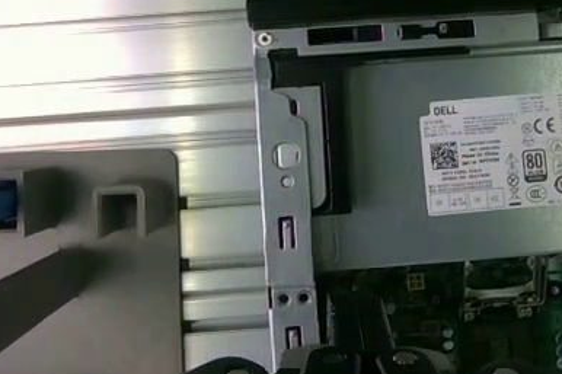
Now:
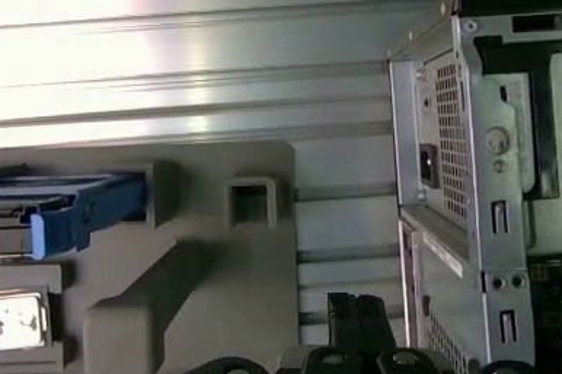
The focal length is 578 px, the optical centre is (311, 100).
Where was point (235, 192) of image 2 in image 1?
[105, 201]
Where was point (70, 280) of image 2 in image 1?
out of view
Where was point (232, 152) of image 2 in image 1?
[116, 159]
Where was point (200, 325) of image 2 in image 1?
[82, 332]
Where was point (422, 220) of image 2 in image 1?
hidden
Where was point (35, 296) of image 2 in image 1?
out of view
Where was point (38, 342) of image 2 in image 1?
out of view
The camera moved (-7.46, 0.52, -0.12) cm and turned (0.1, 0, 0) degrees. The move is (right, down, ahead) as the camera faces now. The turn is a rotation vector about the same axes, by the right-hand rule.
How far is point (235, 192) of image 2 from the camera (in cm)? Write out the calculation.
In image 1: (105, 201)
Lens distortion: small
With the camera's turn undone = (105, 201) rotated by (-0.1, 0, 0) degrees = (105, 202)
Parallax in x = 105 − 235 = -130 px
Pixels from centre = 105 − 311 = -206 px
Depth = (focal length × move right − pixels from centre × move ahead) ÷ parallax = (578 × (-7.46) − (-206) × (-0.12)) ÷ (-130) = (-4311.88 − 24.72) ÷ (-130) = -4336.6 ÷ (-130) = 33.4 cm
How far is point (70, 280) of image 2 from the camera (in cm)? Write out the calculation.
In image 1: out of view, so can't triangulate
Depth ≈ 36.1 cm
